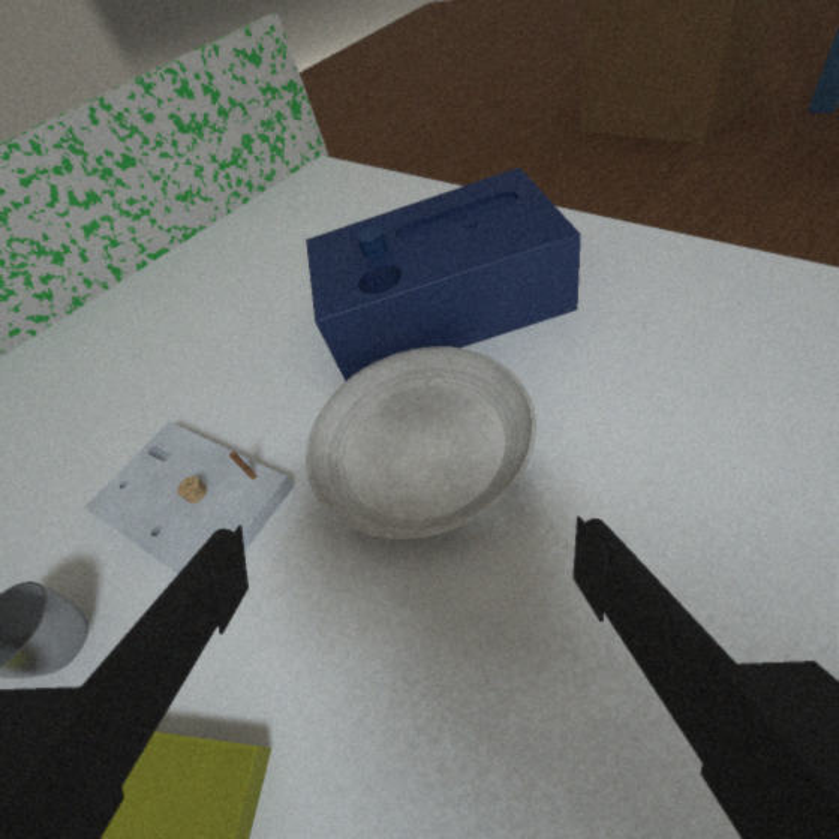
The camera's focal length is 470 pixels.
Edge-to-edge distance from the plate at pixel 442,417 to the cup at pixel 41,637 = 161 mm
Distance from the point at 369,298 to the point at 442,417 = 101 mm
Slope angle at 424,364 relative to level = 47°
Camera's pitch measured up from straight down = 41°
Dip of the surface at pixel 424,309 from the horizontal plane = 90°
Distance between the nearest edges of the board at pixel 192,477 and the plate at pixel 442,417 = 20 mm
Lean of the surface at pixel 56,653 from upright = 11°
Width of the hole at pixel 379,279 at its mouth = 34 mm
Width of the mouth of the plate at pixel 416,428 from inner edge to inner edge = 151 mm
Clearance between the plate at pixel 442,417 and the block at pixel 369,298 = 7 mm
